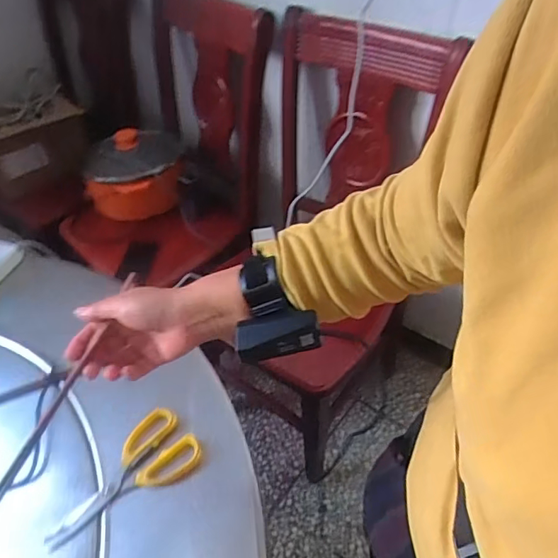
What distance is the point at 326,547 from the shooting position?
121.2 centimetres

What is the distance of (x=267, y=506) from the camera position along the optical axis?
4.207ft

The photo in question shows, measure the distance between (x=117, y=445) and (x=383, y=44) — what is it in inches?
31.57

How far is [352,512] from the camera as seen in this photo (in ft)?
4.148

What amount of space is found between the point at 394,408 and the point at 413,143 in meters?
0.720

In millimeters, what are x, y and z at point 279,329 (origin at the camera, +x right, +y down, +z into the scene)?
(0, 41, 423)

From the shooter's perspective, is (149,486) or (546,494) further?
(149,486)

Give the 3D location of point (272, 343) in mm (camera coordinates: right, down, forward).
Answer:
(-6, 52, 424)

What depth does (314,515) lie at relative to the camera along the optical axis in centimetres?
126.2

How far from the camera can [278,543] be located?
1.222 metres

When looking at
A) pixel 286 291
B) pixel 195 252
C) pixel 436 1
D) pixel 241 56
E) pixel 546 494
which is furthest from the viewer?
pixel 195 252

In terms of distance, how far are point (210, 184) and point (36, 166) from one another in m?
0.498

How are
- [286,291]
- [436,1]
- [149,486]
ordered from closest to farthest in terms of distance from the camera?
[286,291]
[149,486]
[436,1]

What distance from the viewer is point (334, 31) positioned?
1009 millimetres

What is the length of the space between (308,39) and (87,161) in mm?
719

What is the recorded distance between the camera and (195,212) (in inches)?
55.66

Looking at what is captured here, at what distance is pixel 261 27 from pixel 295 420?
88.2 centimetres

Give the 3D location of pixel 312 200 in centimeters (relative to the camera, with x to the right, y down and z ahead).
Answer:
(8.3, -19.5, 127.6)

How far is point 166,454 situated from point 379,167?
852 millimetres

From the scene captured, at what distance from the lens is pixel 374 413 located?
4.696 ft

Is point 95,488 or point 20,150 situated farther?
point 20,150

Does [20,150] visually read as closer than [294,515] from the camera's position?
No

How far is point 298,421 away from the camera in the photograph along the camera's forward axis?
3.768ft
